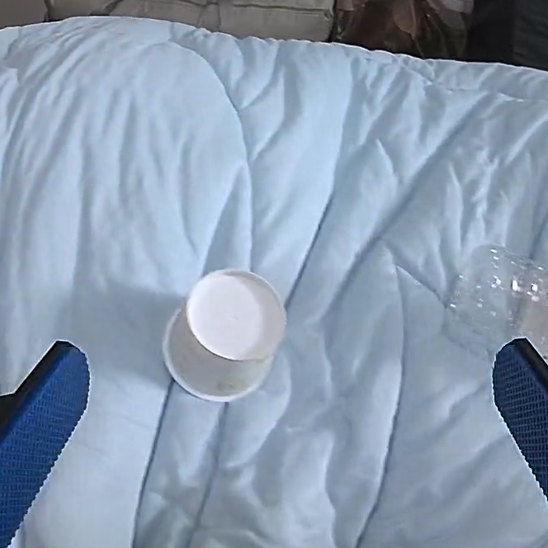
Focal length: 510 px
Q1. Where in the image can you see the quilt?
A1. (342,168)

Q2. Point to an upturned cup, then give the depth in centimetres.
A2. (227,335), 24.9 cm

